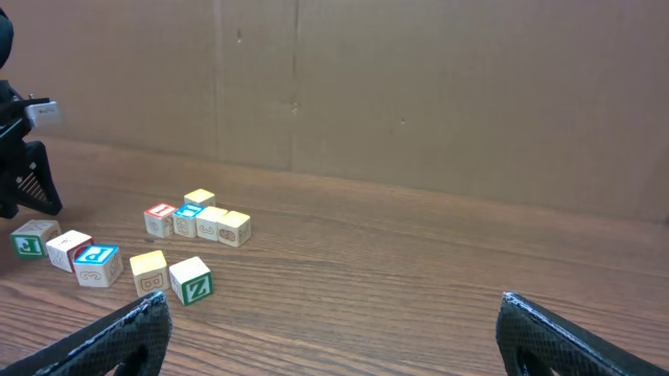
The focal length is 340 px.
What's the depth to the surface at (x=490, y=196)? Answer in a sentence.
The camera is 24 inches from the surface at (x=490, y=196).
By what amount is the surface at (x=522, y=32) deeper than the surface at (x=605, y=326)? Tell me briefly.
6 inches, approximately.
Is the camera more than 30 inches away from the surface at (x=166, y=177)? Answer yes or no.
No.
